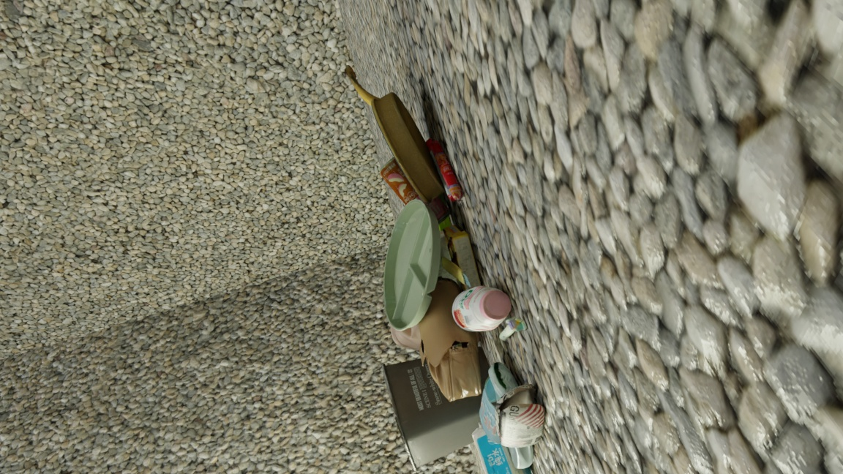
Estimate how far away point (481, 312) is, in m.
0.943
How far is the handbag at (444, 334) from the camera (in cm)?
114.5
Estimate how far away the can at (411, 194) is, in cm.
125.5
